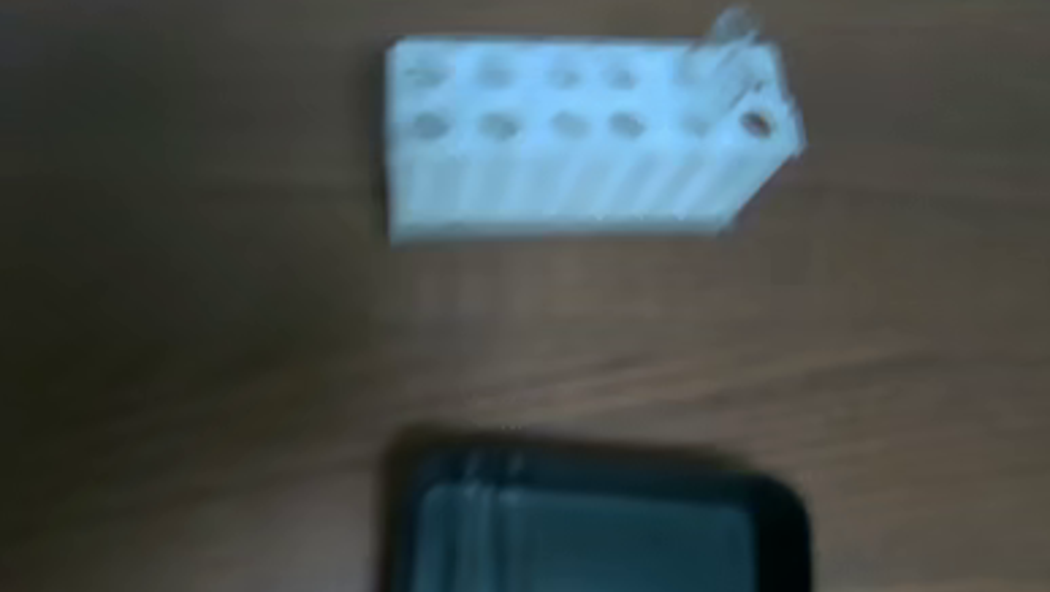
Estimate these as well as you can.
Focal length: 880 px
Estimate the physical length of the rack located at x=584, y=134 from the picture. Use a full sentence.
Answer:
Based on the photo, the length of the rack located at x=584, y=134 is estimated at 19.3 cm.
